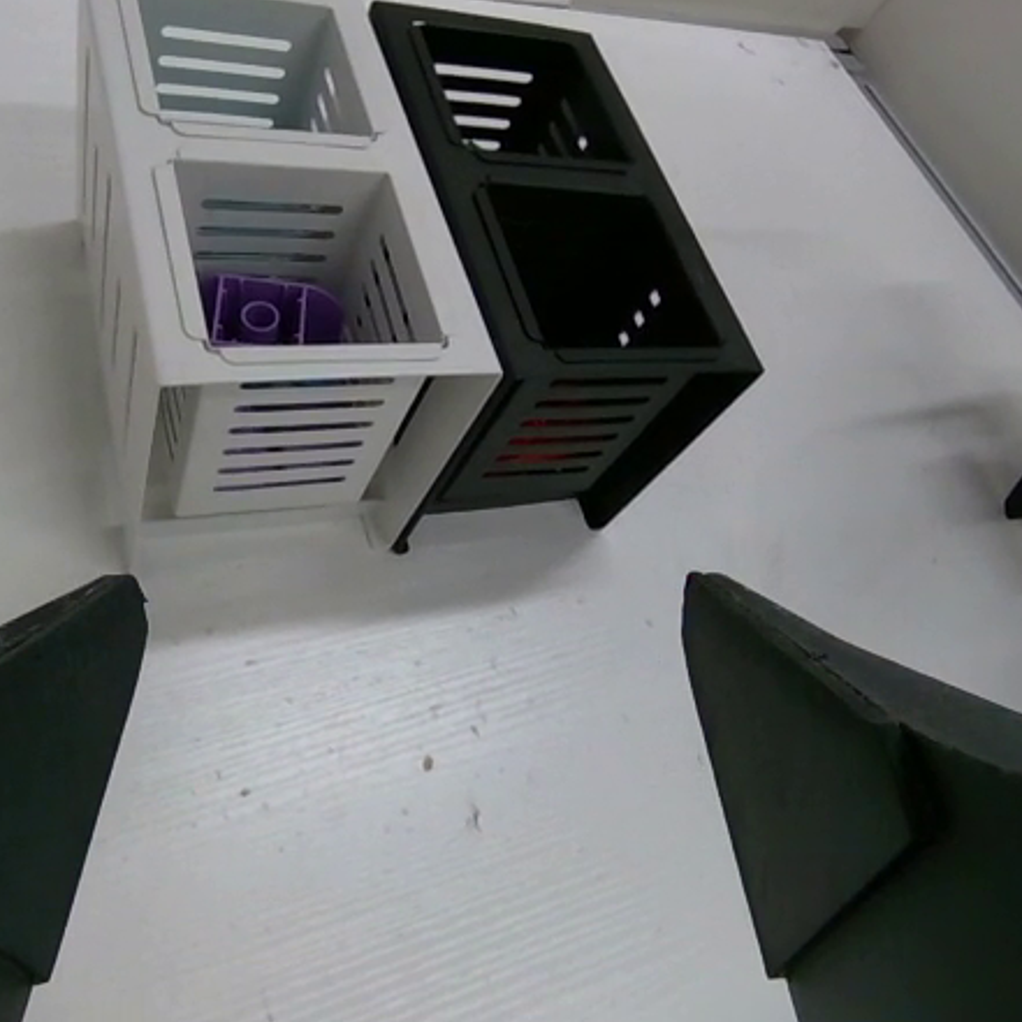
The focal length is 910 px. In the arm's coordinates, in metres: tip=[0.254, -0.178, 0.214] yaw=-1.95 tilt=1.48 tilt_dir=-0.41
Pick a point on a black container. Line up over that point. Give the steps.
Black container: at (582, 272)
Going straight down, the gripper lands at: (233, 856)
Offset right in the picture ≈ 0.106 m
Offset up in the picture ≈ 0.223 m
Picture right, in the arm's axes = (cos(yaw), sin(yaw)) = (cos(-1.95), sin(-1.95)) = (-0.370, -0.929)
Picture up, in the arm's axes = (-sin(yaw), cos(yaw)) = (0.929, -0.370)
Move = offset right × picture right + offset up × picture up = 0.106 × (-0.370, -0.929) + 0.223 × (0.929, -0.370) = (0.168, -0.181) m
Target = tip + move = (0.254, -0.178) + (0.168, -0.181) = (0.422, -0.359) m
Length of the move = √(0.168² + (-0.181)²) = 0.247 m
Lined up before the move (within 0.02 m)? 0.247 ≥ 0.02, so no
